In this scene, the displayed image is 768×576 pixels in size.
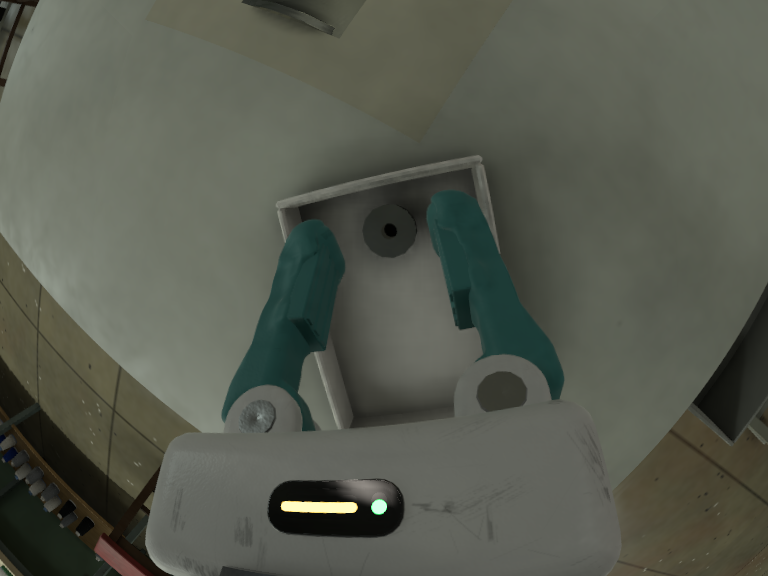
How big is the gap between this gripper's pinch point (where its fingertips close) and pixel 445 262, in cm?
3.4

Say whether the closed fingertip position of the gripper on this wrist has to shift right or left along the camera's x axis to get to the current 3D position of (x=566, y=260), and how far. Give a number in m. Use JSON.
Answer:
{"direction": "right", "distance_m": 0.078}

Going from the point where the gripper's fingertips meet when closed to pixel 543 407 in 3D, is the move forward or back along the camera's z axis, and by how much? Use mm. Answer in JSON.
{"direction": "back", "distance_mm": 76}

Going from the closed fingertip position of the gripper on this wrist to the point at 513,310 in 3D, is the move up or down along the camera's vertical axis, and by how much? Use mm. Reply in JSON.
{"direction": "down", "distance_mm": 23}

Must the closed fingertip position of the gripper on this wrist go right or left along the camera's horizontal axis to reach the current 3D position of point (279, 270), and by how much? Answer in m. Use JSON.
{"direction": "left", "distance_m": 0.032}

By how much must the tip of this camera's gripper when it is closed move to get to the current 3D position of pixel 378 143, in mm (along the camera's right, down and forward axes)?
(-2, -42, 25)

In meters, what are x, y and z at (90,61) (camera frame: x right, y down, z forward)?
(-0.186, -0.143, 0.152)

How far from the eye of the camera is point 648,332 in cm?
14.8

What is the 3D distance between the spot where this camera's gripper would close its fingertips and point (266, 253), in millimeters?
69

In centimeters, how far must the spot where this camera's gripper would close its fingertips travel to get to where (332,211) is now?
4.1

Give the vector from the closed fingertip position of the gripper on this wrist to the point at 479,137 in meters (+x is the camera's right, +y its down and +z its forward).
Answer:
(0.039, -0.044, 0.019)

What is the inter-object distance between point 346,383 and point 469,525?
0.138m

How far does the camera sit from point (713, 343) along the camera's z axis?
0.470ft

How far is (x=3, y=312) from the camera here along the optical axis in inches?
50.51

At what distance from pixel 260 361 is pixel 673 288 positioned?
179mm

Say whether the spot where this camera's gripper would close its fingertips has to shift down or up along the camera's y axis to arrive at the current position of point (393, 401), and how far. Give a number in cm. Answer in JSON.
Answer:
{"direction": "down", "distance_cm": 7.1}

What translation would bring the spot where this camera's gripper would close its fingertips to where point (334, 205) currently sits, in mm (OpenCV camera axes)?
(-21, -17, 31)

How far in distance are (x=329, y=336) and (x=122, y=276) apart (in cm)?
13.3

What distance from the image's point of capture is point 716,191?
0.415 ft

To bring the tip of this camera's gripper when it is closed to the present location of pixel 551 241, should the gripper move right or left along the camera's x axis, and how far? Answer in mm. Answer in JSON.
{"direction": "right", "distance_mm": 71}
